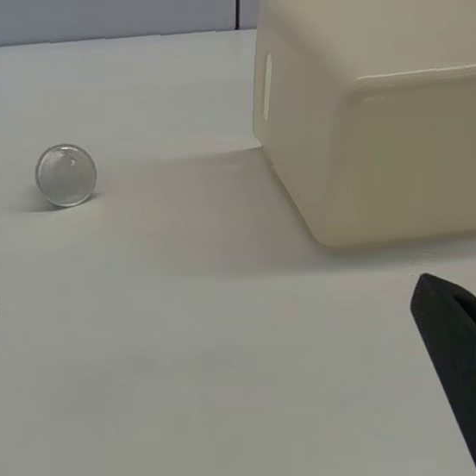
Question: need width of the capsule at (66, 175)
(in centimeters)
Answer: Something like 3.7 cm.

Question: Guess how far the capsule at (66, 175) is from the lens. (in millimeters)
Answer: The camera is 332 mm from the capsule at (66, 175).

